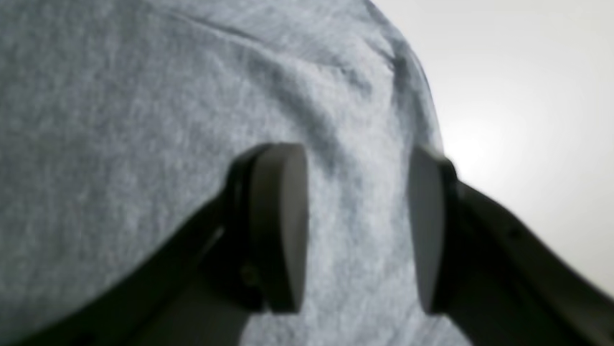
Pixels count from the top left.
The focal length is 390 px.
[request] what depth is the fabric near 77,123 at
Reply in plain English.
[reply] About 18.8 centimeters from the camera.
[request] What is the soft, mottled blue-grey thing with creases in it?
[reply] It is a piece of fabric, perhaps a garment or a cloth.
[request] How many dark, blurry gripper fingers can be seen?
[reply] There are two dark gripper fingers.
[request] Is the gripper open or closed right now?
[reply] It is open.
